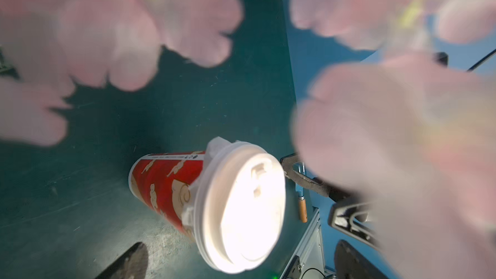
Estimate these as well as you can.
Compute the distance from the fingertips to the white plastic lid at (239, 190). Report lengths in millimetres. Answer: 34 mm
